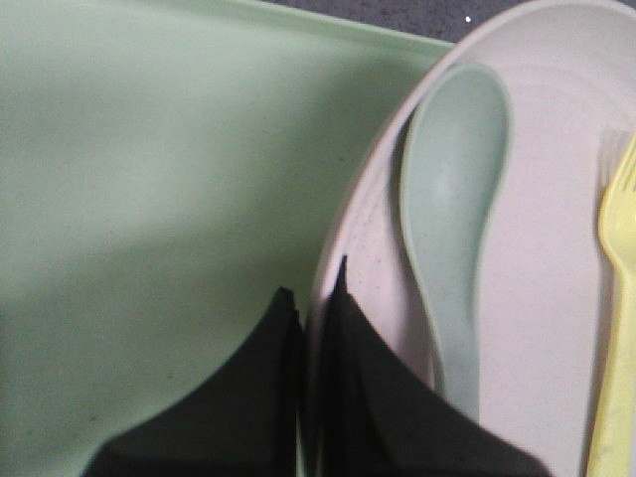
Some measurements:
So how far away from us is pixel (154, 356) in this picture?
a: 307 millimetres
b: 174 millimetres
b: 174 millimetres
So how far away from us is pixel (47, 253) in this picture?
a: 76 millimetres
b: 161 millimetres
b: 161 millimetres
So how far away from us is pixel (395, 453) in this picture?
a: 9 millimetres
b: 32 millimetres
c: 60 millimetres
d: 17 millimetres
c: 60 millimetres
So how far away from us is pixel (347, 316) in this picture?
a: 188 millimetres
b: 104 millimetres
b: 104 millimetres
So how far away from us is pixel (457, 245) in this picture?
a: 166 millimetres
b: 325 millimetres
a: 166 millimetres
